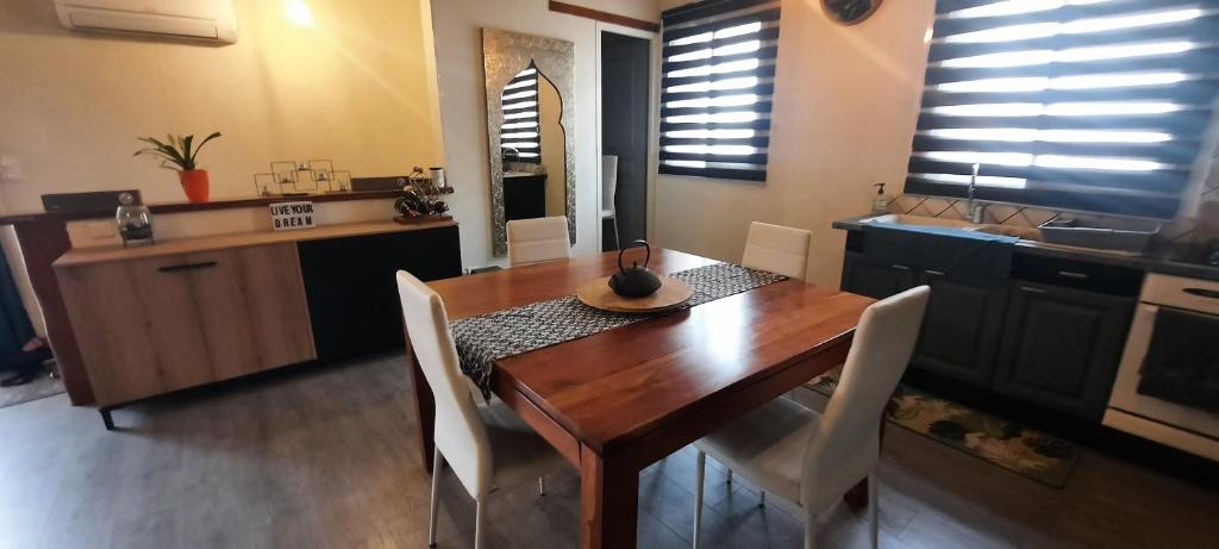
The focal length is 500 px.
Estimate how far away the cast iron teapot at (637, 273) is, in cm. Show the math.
Opposite edges: (635, 240), (635, 299)
True span ~ 20.2 cm
Span in the image = 299 - 240 = 59 px
Distance = focal length * true span / span in the image = 500 * 20.2 / 59 = 171.2 cm
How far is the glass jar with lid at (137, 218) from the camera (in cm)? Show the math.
Opposite edges: (126, 192), (126, 245)
True span ~ 25.8 cm
Span in the image = 245 - 192 = 53 px
Distance = focal length * true span / span in the image = 500 * 25.8 / 53 = 243.4 cm
